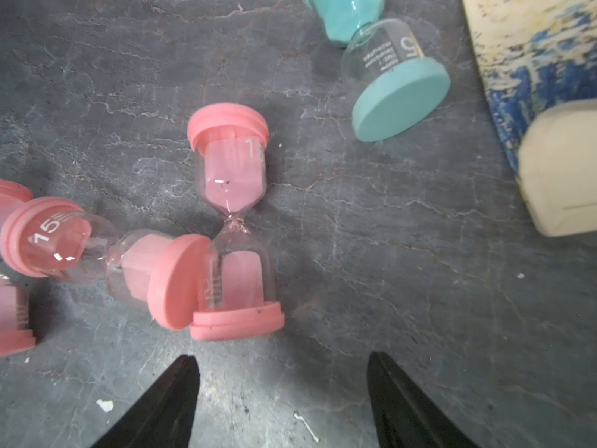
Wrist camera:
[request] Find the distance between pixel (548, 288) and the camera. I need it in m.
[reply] 0.124
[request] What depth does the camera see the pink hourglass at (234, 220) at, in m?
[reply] 0.125
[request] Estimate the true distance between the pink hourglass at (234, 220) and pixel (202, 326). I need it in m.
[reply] 0.048
